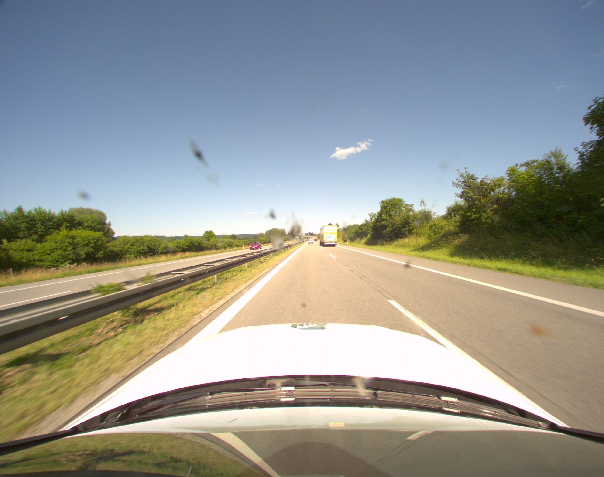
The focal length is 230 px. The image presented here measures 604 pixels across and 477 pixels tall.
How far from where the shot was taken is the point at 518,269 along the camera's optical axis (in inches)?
370

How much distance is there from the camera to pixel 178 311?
4.74 m

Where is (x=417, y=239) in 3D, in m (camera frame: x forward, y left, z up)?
(26.41, -12.97, -0.24)

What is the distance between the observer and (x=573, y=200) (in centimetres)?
1103

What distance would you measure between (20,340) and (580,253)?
55.4 ft

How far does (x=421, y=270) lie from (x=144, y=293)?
1023 centimetres

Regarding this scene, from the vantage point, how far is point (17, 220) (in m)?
59.6

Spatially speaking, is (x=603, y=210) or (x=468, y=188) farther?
(x=468, y=188)

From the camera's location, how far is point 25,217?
60080mm

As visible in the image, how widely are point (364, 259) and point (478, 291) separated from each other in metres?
9.87

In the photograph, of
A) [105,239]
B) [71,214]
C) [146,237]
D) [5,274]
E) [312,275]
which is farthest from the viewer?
[71,214]

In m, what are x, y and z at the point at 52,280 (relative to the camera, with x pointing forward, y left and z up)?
(12.80, 14.35, -2.39)

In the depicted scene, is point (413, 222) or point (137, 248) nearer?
point (413, 222)

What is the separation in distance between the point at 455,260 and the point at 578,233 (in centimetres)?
512

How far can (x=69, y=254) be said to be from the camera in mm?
23510

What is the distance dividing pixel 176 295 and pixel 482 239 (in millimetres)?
19177

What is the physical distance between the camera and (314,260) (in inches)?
601

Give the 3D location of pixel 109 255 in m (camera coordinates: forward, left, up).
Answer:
(28.46, 24.75, -2.28)

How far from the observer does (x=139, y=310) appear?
444 centimetres

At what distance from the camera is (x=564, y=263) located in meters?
9.96

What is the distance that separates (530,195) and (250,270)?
50.7ft

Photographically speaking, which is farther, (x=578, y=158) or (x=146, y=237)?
(x=146, y=237)

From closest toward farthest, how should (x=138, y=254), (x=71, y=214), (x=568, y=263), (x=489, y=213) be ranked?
(x=568, y=263) → (x=489, y=213) → (x=138, y=254) → (x=71, y=214)
